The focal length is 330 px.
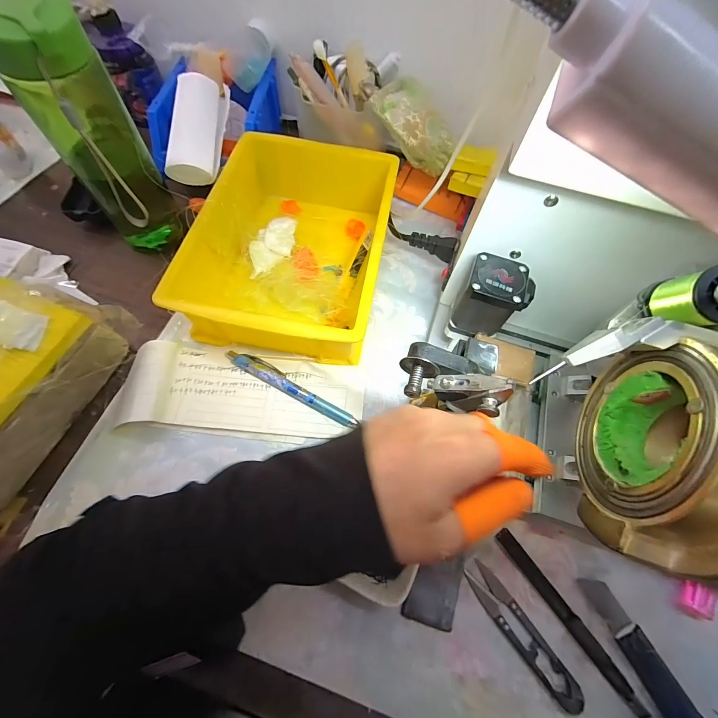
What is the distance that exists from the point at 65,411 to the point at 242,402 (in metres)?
0.143

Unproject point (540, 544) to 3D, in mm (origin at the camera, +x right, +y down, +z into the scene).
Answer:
(148, 151, 270)

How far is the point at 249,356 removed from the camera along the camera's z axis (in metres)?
0.323

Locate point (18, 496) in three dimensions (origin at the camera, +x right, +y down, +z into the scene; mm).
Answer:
(-276, 111, 268)

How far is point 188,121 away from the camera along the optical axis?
37.9 cm

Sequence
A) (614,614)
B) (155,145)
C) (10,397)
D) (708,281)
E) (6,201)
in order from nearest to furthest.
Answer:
(708,281), (10,397), (614,614), (155,145), (6,201)

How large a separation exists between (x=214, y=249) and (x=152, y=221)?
10.4 centimetres

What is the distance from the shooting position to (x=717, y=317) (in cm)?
15.2

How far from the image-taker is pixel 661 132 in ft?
0.210

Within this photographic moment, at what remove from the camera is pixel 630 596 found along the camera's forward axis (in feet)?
0.866

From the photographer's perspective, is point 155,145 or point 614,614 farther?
point 155,145

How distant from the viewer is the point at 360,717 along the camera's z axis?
22.5 cm

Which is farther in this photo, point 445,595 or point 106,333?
point 106,333

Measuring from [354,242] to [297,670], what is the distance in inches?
15.39

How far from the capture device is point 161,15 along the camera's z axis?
0.475 metres

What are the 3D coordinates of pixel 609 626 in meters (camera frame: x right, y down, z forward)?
(0.188, 0.201, 0.250)

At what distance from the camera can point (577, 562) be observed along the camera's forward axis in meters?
0.267

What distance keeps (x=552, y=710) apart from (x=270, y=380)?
1.056ft

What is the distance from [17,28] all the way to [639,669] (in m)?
0.602

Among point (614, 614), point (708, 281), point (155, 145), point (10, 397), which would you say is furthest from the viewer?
point (155, 145)

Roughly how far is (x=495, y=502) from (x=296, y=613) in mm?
190

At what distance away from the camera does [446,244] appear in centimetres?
33.1

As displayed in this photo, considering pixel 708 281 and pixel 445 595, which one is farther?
pixel 445 595
